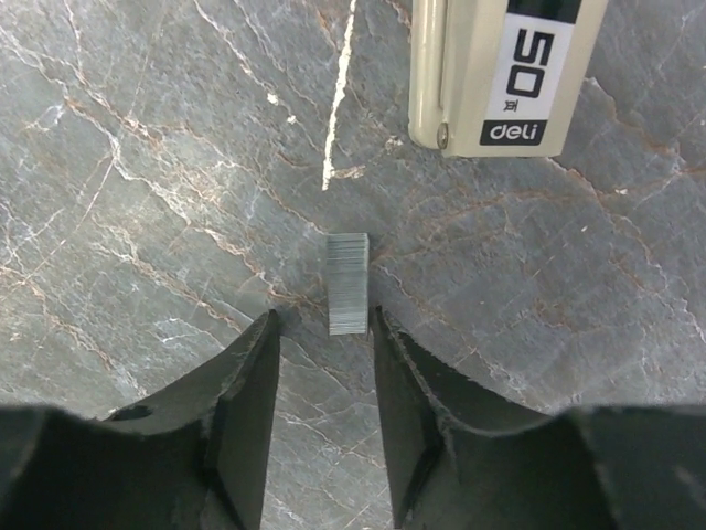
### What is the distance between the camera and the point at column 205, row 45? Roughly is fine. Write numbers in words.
Twelve centimetres

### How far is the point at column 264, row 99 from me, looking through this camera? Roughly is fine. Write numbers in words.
Twelve centimetres

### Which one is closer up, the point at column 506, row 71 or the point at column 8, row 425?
The point at column 8, row 425

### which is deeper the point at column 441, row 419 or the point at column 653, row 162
The point at column 653, row 162

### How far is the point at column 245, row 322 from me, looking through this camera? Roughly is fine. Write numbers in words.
Fifteen centimetres

